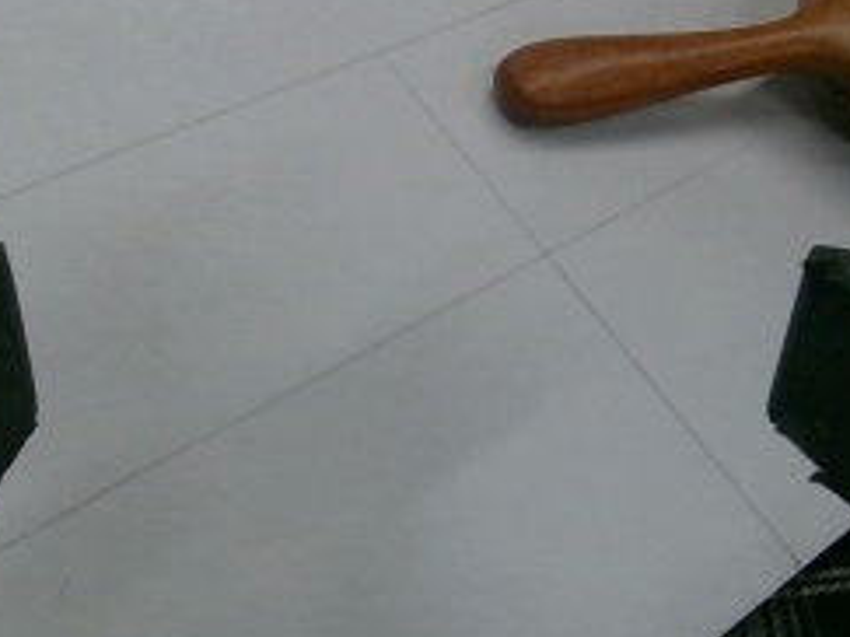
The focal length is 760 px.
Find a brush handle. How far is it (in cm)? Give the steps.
Location: (568, 82)
Edges: (494, 88), (821, 56)
Apparent size = √((821 - 494)² + (88 - 56)²) = 329 px
Actual size ≈ 10.4 cm
Distance from the camera = focal length × actual size / apparent size = 760 × 10.4 / 329 = 24.0 cm
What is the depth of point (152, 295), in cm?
20.6
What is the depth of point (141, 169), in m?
0.224
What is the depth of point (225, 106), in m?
0.239
